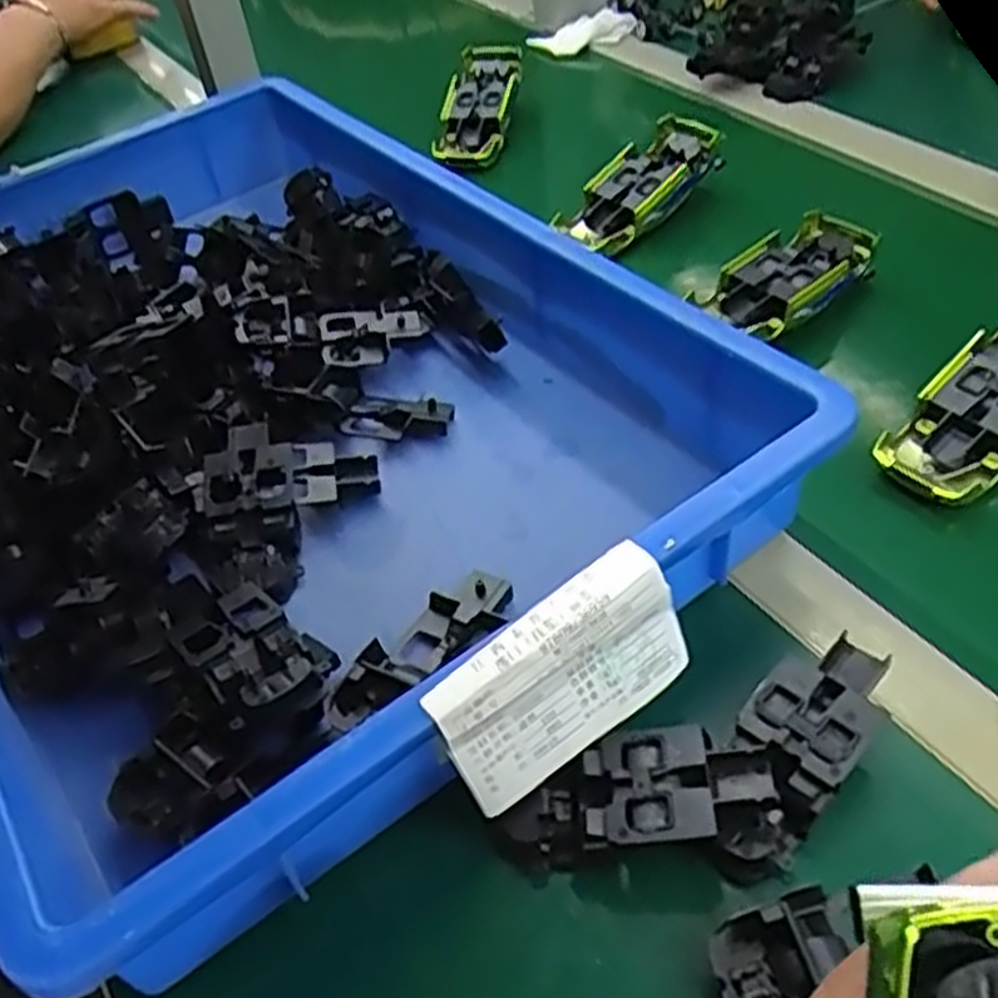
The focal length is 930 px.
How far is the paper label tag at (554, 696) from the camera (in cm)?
34.5
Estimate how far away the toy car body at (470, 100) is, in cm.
78.6
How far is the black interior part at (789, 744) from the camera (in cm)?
35.5
